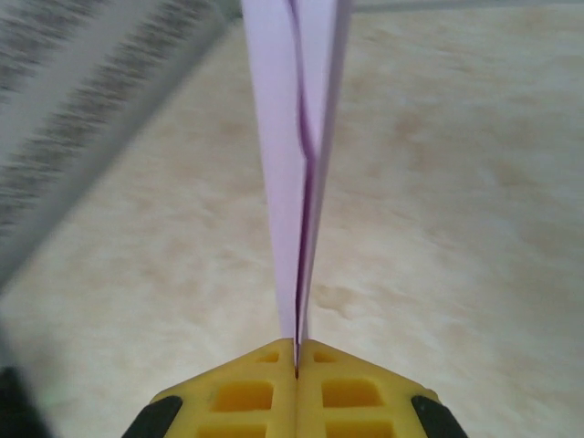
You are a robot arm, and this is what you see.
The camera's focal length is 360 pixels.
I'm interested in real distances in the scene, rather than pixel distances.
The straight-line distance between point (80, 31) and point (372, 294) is 64.2 centimetres.
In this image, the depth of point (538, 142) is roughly 33.4 centimetres.
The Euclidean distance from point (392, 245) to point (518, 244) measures 10.4 centimetres.
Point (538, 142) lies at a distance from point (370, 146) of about 16.4 centimetres.
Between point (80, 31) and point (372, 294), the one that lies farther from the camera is point (80, 31).
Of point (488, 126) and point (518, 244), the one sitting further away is point (488, 126).
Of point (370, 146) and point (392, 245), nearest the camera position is point (392, 245).
